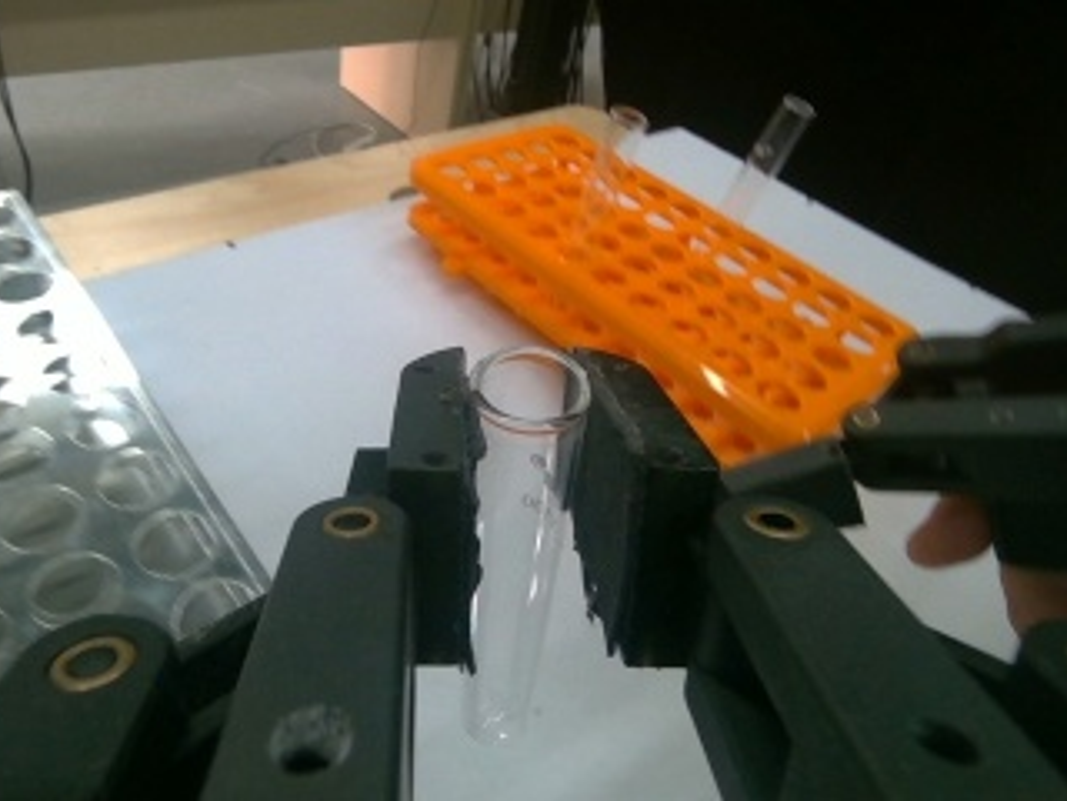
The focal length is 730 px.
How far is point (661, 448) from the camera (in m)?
0.083
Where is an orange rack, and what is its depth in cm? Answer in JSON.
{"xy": [641, 278], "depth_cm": 33.2}
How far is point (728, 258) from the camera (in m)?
0.360
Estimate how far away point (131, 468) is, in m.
0.188
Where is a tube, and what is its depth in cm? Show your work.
Pixel: (795, 115)
Opposite edges: (731, 214), (802, 101)
Apparent size = √((802 - 731)² + (214 - 101)²) = 133 px
Actual size ≈ 6.1 cm
Distance = focal length · actual size / apparent size = 730 · 6.1 / 133 = 33.5 cm
